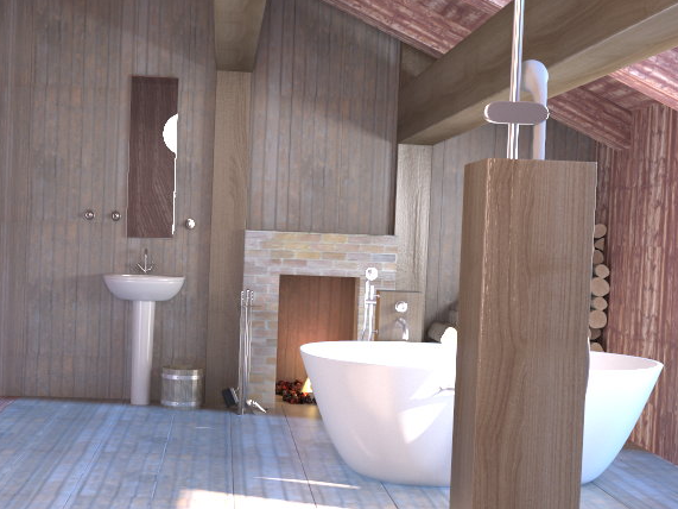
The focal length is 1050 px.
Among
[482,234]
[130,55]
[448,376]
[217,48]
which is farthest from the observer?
[130,55]

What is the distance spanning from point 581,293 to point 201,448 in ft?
13.2

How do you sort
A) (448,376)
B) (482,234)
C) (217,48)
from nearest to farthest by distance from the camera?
(482,234)
(448,376)
(217,48)

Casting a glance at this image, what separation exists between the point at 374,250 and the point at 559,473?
17.3 feet

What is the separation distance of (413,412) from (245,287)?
264cm

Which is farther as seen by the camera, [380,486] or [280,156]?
[280,156]

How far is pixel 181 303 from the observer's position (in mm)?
7820

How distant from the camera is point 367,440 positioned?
5411 mm

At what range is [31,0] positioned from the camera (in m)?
7.66

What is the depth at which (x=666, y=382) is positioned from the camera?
662cm

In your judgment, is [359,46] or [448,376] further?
[359,46]

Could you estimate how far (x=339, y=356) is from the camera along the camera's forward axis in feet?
20.5

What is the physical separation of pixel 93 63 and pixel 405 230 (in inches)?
103

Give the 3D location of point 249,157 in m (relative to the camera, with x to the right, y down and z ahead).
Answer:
(-0.67, -0.72, 7.86)

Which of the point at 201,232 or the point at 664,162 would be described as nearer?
the point at 664,162

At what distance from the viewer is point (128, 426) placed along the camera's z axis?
672 centimetres

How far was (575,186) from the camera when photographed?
250cm

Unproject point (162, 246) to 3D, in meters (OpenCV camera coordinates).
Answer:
(-1.32, -0.06, 7.80)

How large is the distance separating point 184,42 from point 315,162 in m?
1.32

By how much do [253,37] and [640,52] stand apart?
3017 mm

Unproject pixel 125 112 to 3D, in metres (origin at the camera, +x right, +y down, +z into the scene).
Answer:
(-1.59, -1.05, 7.75)

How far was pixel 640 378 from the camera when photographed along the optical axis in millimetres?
5538

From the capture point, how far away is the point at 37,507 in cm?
468
